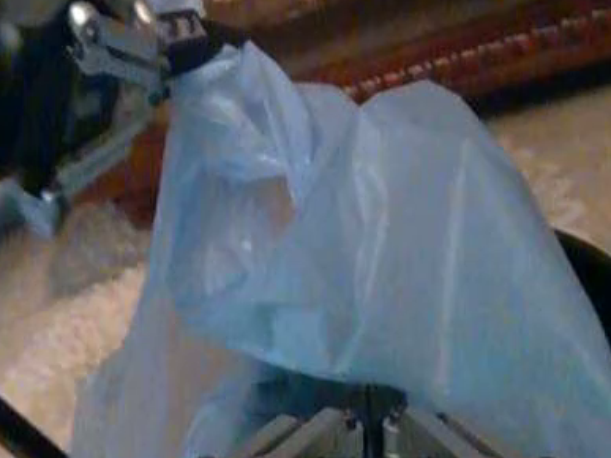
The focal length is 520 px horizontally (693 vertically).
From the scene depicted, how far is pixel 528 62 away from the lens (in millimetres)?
748

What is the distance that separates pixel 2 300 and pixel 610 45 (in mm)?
1159

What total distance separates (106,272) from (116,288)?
0.204 feet

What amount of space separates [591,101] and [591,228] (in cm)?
23.9

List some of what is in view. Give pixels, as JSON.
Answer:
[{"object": "bag", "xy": [359, 255]}]

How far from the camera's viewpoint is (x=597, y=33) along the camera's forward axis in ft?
2.329

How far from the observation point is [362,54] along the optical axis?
31.91 inches

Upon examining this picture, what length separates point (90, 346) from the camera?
0.866m

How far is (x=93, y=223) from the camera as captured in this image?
1.173 meters

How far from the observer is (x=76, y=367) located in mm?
842

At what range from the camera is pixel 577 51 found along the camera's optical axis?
2.378 feet

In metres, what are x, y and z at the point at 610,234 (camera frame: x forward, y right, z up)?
(0.616, 0.378, -0.005)

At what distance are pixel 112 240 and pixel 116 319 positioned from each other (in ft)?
0.752

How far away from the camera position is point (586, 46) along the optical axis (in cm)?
71.9

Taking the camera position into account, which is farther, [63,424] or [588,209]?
[63,424]

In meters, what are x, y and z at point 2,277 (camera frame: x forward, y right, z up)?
(1.155, -0.662, -0.080)
